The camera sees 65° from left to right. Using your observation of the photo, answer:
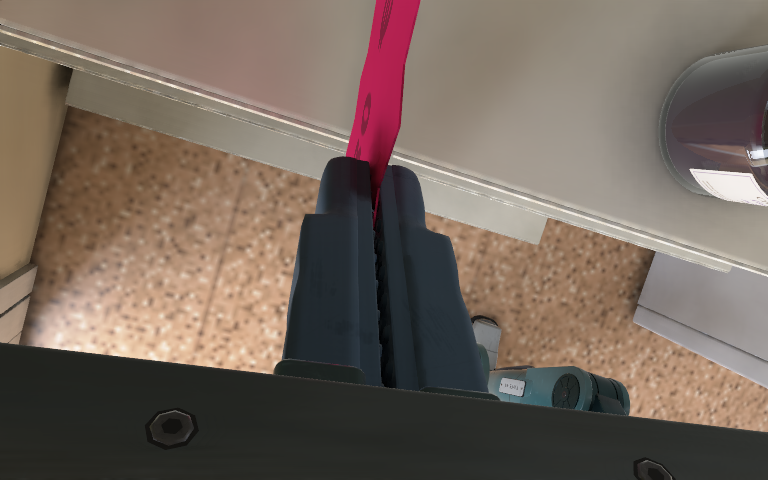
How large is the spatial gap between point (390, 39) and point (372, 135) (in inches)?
0.94

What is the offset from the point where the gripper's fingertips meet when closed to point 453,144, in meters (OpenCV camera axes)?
(0.037, -0.033, 0.128)

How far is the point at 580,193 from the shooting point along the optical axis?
298mm

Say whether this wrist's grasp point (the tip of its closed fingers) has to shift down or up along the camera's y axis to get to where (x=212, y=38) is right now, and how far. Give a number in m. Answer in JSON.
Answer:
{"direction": "up", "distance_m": 0.072}

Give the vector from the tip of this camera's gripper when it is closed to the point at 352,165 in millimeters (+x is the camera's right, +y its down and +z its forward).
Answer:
(-3, -6, -11)

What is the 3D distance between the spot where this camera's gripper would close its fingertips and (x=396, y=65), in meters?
0.036

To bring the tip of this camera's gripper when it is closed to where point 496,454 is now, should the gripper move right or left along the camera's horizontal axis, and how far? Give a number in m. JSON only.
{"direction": "right", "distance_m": 0.016}

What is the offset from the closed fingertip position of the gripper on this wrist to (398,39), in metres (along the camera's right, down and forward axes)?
(0.008, -0.033, -0.020)

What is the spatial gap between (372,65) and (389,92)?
0.184ft

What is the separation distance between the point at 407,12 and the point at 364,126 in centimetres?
5.9

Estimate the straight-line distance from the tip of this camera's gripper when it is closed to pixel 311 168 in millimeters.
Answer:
1076

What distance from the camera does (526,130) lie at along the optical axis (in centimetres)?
28.6

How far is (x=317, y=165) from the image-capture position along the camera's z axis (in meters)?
1.212

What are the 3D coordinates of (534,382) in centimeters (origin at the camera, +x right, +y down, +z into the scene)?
(28.5, 27.0, 114.3)

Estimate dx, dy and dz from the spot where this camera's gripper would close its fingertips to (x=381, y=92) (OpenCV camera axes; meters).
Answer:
(0.004, -0.026, -0.003)

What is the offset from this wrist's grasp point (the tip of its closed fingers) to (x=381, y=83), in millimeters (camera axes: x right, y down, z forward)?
(4, -29, 1)

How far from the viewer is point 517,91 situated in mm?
282

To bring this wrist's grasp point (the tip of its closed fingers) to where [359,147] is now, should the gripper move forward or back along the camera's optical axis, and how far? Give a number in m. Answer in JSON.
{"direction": "forward", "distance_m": 0.034}

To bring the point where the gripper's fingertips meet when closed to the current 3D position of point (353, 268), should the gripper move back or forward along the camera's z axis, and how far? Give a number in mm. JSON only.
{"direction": "back", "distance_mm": 45}

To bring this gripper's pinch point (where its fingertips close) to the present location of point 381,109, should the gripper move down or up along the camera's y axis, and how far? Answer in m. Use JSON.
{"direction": "up", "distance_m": 0.020}
